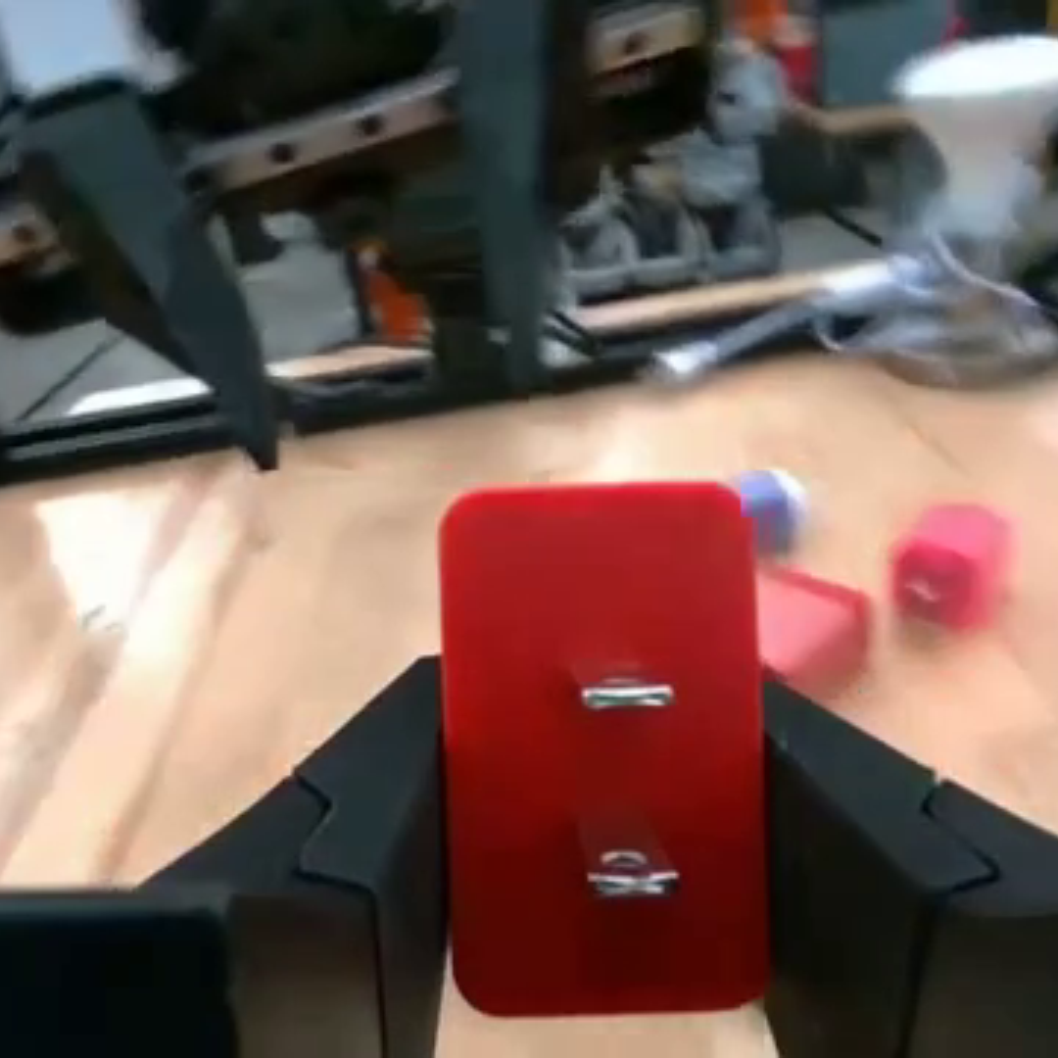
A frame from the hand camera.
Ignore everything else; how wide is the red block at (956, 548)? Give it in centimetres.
Just about 4.6cm.
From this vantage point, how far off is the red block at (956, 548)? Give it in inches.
I'd estimate 14.0in.
